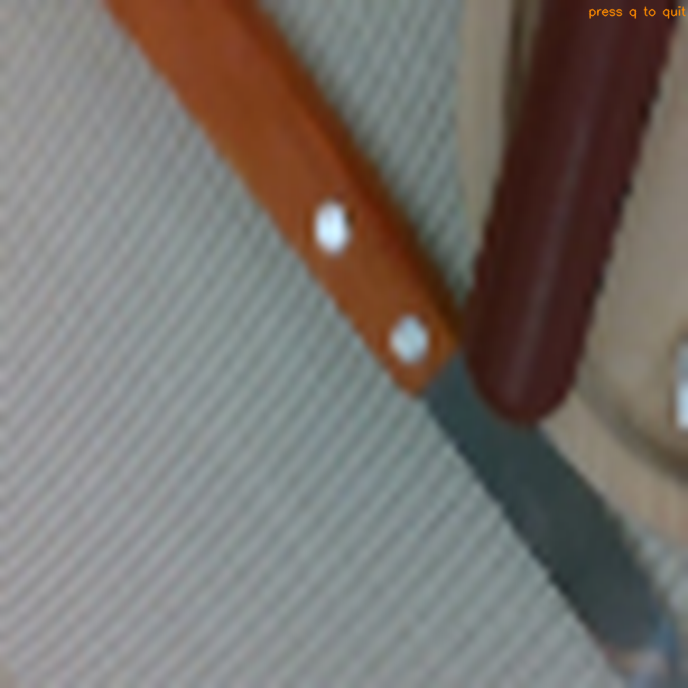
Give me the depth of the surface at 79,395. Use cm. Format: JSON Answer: {"result_cm": 23.7}
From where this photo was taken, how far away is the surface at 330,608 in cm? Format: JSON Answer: {"result_cm": 24.5}
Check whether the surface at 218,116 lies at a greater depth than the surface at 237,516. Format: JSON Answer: {"result": false}
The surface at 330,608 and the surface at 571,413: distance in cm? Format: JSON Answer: {"result_cm": 6.9}
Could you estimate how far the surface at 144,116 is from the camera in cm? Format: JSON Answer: {"result_cm": 21.5}
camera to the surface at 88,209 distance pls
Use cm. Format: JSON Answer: {"result_cm": 22.3}
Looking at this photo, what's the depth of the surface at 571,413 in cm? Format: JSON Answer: {"result_cm": 20.4}
